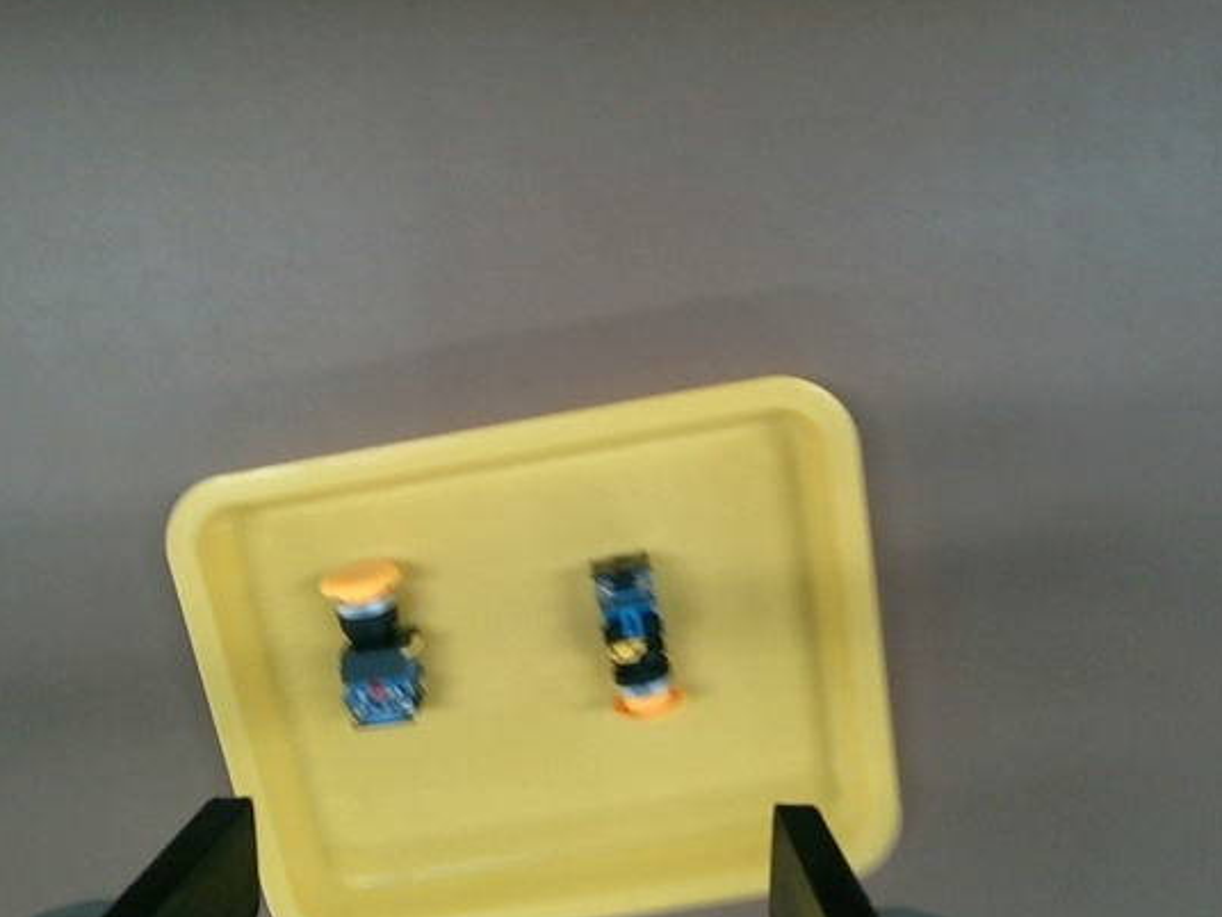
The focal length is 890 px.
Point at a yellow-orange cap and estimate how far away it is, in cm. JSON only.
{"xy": [356, 582], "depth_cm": 43.0}
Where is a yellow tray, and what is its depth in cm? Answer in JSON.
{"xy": [527, 808], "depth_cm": 48.1}
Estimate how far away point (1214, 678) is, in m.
0.460
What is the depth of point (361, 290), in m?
0.425
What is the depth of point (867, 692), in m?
0.439
